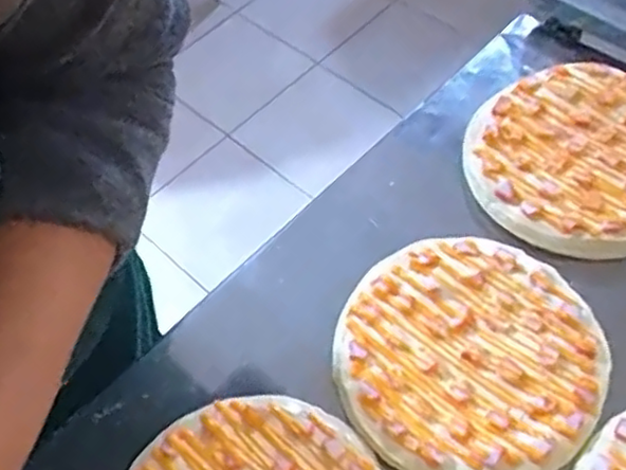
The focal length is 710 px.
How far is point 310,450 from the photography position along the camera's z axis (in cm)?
51.2

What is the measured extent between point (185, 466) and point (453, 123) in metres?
0.404

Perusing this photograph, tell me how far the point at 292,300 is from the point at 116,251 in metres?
0.351

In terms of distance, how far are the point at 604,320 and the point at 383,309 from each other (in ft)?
0.607

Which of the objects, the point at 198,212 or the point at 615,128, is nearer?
the point at 615,128

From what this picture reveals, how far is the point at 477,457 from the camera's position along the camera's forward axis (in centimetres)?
50.3

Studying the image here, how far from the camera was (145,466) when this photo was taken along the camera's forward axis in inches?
20.36

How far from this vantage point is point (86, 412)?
0.558 metres

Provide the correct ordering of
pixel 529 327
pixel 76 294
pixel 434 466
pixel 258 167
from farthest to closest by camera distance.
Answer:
1. pixel 258 167
2. pixel 529 327
3. pixel 434 466
4. pixel 76 294

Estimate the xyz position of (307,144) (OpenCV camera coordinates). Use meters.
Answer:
(-0.015, -0.232, 1.821)

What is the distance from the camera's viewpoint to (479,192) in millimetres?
630

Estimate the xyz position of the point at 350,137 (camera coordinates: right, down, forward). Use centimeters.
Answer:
(9.3, -24.4, 176.8)

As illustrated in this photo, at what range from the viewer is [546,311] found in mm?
563

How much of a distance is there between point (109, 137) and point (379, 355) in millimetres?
314

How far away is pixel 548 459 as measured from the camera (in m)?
0.494

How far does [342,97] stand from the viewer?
173.7 centimetres

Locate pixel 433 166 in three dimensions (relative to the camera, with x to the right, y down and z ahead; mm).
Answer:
(111, -63, 656)

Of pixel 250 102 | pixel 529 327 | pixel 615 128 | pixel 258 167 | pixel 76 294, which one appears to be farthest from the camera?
pixel 250 102

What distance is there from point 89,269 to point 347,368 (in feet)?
0.939

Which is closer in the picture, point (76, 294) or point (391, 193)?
point (76, 294)

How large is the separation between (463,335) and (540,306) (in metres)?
0.067

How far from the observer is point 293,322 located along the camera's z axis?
654mm

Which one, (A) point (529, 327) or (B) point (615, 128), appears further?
(B) point (615, 128)
